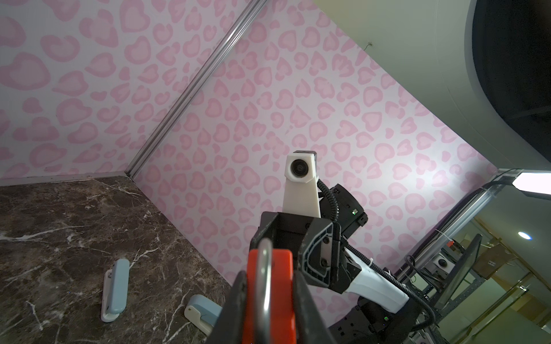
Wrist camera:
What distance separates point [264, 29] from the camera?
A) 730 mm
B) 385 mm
A)

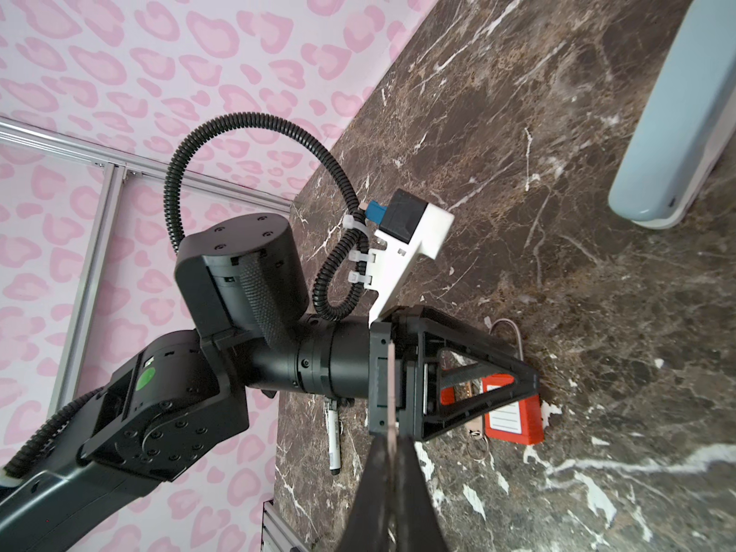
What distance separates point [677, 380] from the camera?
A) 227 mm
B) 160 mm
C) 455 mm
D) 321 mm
B)

